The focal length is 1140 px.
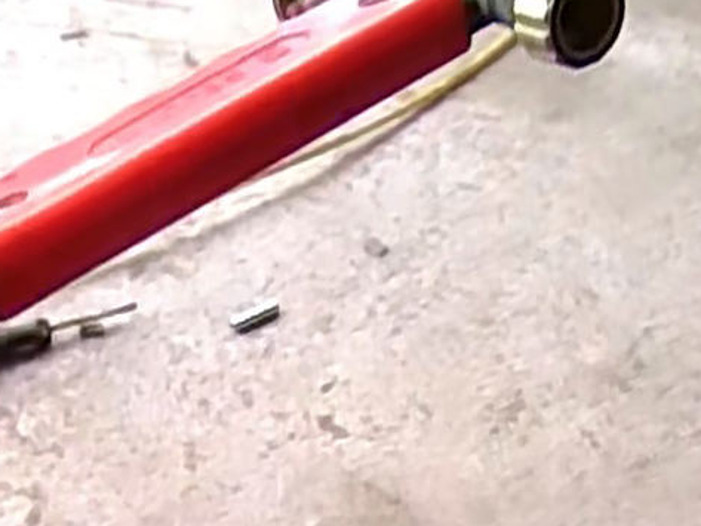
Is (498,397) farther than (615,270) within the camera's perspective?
No

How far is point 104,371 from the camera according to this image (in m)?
1.02

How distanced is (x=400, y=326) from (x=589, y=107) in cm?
41.0

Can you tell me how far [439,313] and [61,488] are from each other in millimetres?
378

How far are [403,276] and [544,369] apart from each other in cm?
17.5

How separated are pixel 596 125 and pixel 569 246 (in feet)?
0.69

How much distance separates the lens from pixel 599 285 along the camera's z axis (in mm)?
1102

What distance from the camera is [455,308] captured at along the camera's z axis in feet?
3.57

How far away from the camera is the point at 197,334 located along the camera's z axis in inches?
41.19

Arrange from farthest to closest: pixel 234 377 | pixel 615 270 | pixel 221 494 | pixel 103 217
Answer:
1. pixel 615 270
2. pixel 234 377
3. pixel 221 494
4. pixel 103 217

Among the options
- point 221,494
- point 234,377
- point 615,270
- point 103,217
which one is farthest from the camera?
point 615,270

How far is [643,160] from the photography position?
49.31 inches

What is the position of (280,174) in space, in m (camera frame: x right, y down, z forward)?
(-0.072, -0.092, 1.200)

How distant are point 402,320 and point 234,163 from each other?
846 mm

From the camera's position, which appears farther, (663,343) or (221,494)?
(663,343)

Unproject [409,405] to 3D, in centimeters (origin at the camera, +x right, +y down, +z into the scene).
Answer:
(5.2, 12.4, 99.5)

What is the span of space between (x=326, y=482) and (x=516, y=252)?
33.6 cm

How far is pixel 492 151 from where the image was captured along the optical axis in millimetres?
1255

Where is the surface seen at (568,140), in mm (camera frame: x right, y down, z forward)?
(243, -137, 1269)

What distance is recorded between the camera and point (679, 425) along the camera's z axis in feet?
3.22

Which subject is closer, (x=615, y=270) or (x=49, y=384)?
(x=49, y=384)

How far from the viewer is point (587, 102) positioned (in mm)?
1318

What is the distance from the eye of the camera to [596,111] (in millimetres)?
1308
